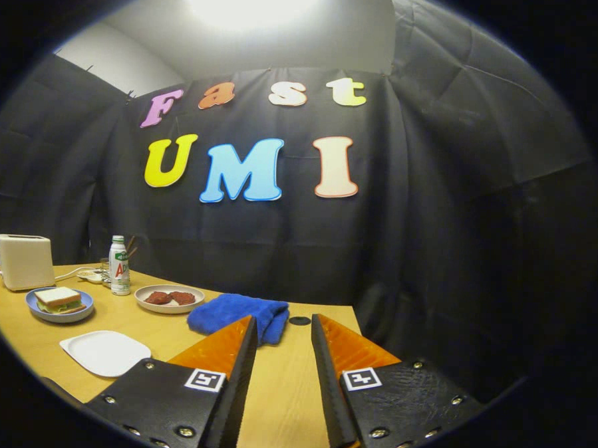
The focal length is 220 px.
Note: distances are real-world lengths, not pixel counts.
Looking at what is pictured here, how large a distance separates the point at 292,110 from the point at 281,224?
2.024 ft

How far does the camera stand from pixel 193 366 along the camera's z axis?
2.67 inches

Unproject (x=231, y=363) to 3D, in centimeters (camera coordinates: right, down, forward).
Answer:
(-3.0, 7.3, 7.6)

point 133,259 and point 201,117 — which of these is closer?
point 133,259

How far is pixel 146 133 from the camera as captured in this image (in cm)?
94.4

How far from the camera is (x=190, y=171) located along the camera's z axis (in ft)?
2.877

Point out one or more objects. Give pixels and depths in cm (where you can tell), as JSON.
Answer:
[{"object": "empty white tray", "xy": [105, 353]}, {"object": "blue cloth", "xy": [238, 316]}, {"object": "bottle", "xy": [120, 266], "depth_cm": 46.3}, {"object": "beige plate", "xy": [148, 304], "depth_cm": 39.9}, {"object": "power strip", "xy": [90, 274]}, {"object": "wooden table", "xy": [285, 395]}]

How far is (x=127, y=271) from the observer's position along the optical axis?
49.4cm

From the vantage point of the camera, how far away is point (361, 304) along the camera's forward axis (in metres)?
0.776

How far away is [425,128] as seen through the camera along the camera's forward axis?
2.191 ft

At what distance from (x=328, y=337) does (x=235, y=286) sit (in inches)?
29.66

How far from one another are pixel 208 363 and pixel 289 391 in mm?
222

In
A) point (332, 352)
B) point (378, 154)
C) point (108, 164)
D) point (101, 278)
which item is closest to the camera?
point (332, 352)

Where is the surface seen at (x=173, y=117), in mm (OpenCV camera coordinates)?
(-701, -714, 949)

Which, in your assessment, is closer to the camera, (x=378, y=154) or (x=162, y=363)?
(x=162, y=363)

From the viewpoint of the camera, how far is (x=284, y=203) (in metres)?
0.815

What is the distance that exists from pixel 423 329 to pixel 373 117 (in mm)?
981

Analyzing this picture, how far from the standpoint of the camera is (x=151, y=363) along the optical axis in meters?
0.055
